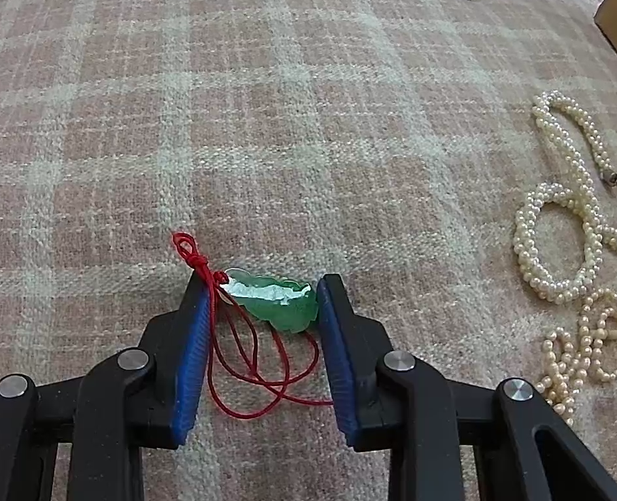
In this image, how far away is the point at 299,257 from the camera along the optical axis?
0.416ft

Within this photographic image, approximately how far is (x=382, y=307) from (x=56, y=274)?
0.338 feet

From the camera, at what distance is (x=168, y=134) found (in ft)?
0.438

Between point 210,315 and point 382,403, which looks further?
point 210,315

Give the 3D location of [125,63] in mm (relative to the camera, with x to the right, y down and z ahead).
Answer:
(-75, -76, 142)

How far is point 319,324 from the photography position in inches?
4.42

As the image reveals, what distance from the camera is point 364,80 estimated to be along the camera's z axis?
15.9 centimetres

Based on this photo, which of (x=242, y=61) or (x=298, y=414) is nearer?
(x=298, y=414)

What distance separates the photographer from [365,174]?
0.466 feet

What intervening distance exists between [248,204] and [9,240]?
0.275ft

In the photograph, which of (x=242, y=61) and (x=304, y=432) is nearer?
(x=304, y=432)

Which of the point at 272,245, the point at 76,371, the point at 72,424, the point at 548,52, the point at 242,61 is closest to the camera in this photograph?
the point at 72,424

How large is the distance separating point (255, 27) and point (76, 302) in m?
0.137

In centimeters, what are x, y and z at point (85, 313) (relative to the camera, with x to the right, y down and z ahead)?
(-6.6, 2.1, 10.7)

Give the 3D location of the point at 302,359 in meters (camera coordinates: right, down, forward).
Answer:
(-0.001, 0.032, 0.116)

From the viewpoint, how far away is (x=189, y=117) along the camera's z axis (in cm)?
13.7

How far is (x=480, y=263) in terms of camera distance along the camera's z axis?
138mm

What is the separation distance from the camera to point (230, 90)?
0.477 feet

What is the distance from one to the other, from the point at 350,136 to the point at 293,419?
3.98 inches

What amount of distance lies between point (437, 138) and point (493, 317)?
74 millimetres

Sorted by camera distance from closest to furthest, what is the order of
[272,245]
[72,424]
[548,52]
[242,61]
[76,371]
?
[72,424] < [76,371] < [272,245] < [242,61] < [548,52]

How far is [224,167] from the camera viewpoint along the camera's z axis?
0.436ft

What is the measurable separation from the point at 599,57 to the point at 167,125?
0.980ft
